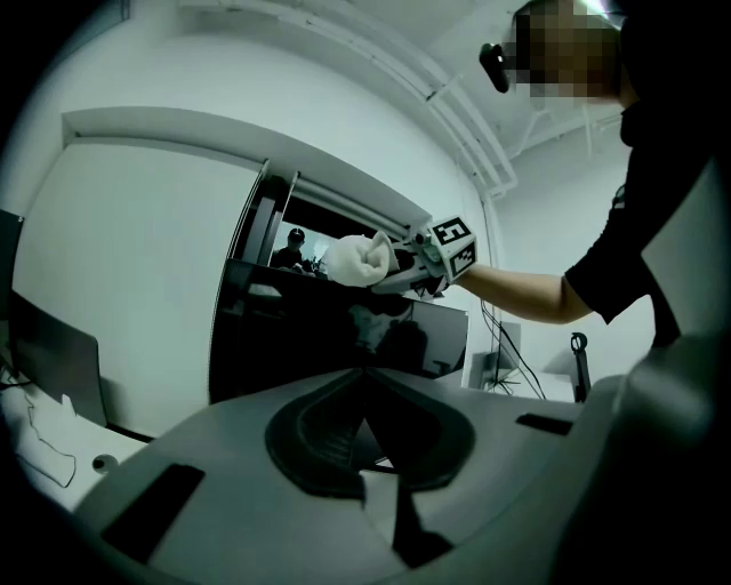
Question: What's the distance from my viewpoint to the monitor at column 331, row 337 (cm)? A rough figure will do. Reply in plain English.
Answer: The camera is 24 cm from the monitor at column 331, row 337.

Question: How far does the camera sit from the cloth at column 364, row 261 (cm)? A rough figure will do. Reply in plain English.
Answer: Roughly 25 cm from the viewpoint.

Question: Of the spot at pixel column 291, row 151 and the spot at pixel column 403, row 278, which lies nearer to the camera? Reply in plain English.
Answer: The spot at pixel column 403, row 278 sits closer.

